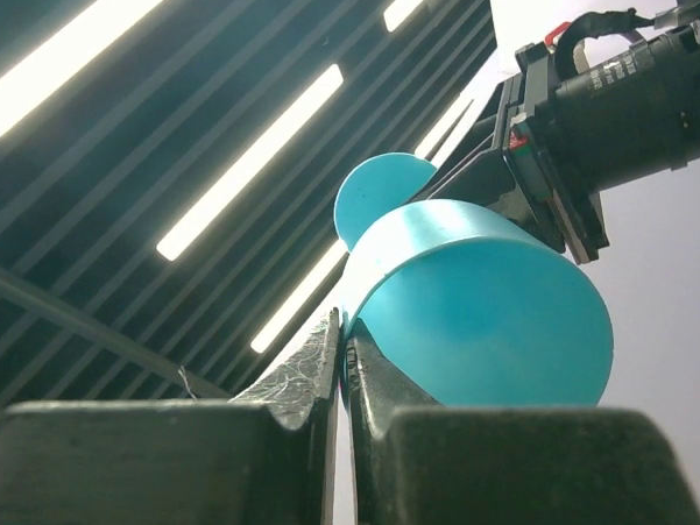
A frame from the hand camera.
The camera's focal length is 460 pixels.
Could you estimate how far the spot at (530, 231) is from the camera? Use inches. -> 8.3 in
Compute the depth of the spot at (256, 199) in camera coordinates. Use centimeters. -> 220.6 cm
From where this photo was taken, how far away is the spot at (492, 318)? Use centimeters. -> 16.1 cm
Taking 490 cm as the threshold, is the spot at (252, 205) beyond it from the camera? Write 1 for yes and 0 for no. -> 0
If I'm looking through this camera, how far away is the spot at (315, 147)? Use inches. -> 91.9 in
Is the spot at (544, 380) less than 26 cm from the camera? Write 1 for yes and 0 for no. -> 1
